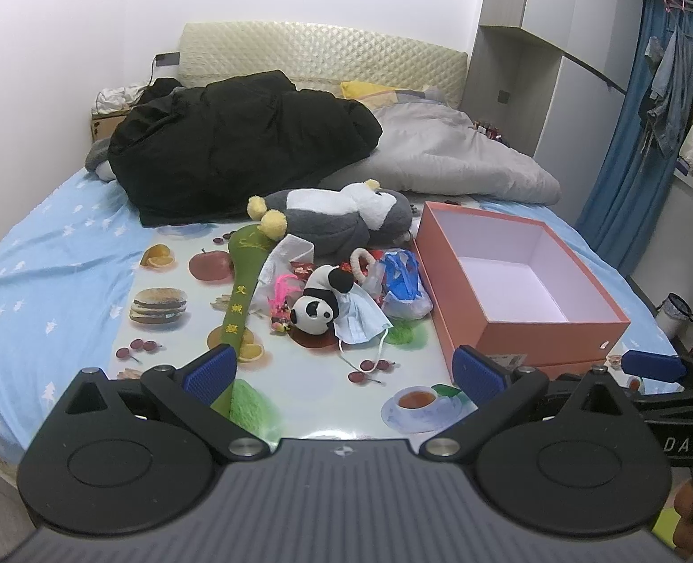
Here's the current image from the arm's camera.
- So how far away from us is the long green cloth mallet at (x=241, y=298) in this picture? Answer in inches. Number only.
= 18.3
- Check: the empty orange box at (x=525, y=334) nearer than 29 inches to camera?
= Yes
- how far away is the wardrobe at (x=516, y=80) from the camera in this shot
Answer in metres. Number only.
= 1.798
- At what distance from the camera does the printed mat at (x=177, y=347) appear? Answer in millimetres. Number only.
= 410
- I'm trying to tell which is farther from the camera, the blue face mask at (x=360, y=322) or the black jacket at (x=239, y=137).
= black jacket
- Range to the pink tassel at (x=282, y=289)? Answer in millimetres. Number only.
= 472
